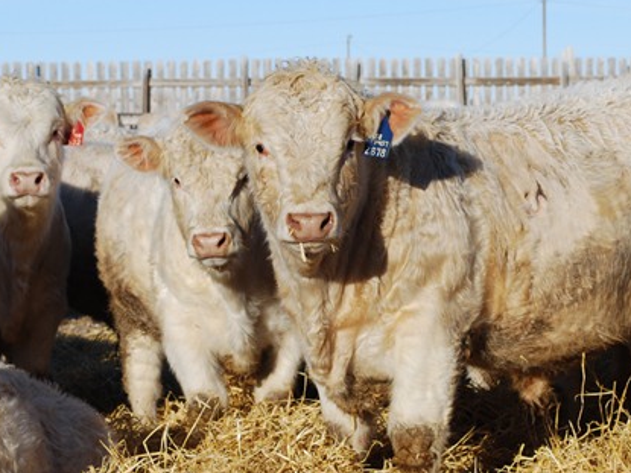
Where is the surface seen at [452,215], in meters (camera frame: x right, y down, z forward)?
(0.54, -0.09, 5.10)

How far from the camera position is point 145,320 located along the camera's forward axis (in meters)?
7.17

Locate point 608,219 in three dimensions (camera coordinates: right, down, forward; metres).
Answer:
(1.25, -0.07, 5.49)

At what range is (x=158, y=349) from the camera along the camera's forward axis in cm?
723

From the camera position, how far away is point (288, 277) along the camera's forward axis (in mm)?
5172

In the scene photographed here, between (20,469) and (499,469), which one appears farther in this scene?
(499,469)

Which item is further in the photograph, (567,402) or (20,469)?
(567,402)

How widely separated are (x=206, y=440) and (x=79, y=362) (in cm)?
378

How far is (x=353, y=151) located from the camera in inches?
196

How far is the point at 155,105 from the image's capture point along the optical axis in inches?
847

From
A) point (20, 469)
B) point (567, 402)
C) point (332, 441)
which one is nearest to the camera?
point (20, 469)

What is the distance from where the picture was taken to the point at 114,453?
5.23 metres

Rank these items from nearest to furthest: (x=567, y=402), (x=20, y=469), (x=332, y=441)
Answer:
1. (x=20, y=469)
2. (x=332, y=441)
3. (x=567, y=402)

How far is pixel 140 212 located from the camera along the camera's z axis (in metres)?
7.28

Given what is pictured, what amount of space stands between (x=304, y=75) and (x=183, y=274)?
76.3 inches

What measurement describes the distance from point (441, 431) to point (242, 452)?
106 cm

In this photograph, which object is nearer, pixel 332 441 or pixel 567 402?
pixel 332 441

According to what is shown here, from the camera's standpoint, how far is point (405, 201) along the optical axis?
5095mm

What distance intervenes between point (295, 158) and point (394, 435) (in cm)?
113

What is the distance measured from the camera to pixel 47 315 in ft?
24.6

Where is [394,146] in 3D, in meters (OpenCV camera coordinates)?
(0.32, -0.36, 5.18)

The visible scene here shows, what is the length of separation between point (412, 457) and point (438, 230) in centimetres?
88

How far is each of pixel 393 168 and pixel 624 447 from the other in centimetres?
161
